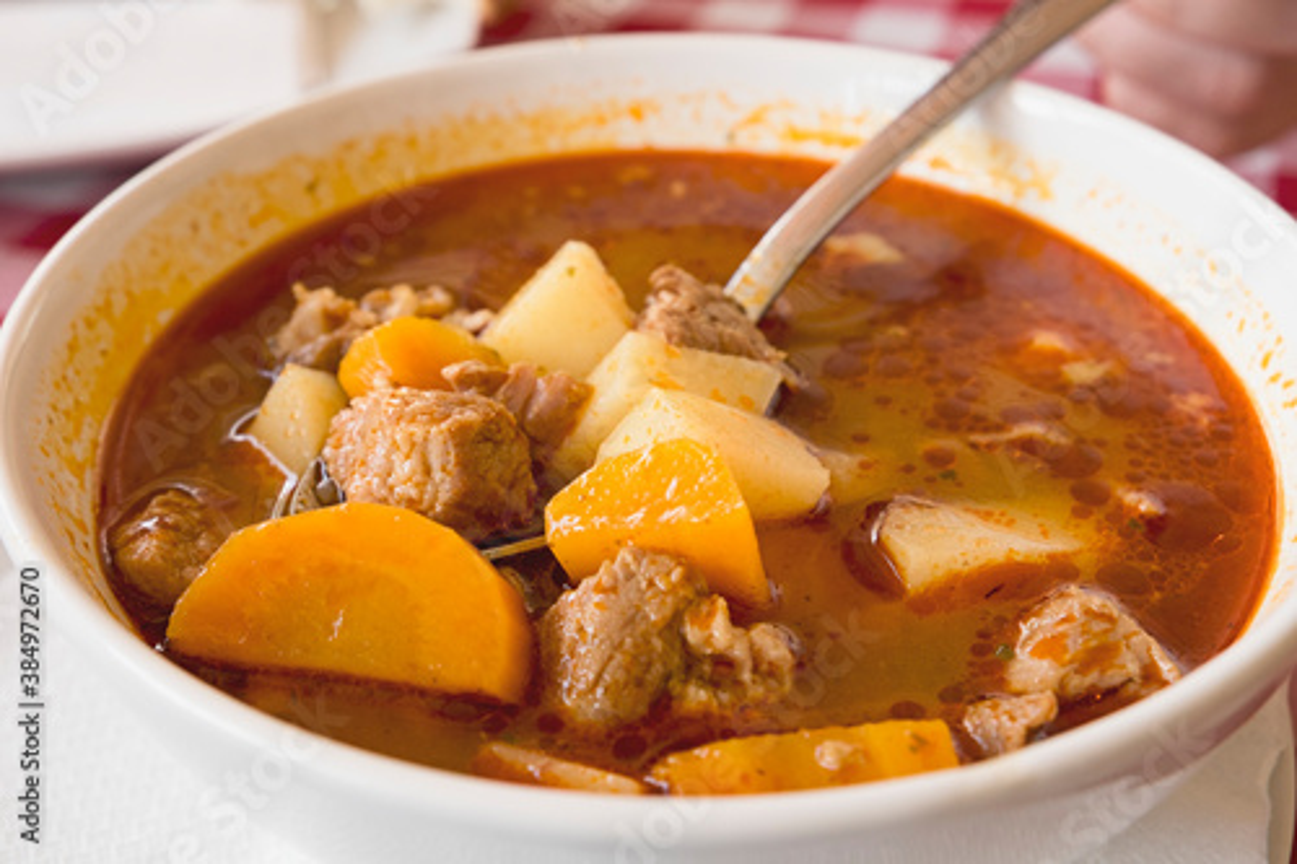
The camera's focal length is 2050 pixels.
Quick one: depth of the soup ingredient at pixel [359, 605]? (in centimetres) Around 25.3 cm
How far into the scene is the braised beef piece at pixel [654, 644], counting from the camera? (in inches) Around 10.0 in
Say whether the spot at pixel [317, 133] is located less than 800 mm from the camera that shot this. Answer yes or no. Yes
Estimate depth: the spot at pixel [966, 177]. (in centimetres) Around 35.8 cm
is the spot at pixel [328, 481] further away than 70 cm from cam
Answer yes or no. No
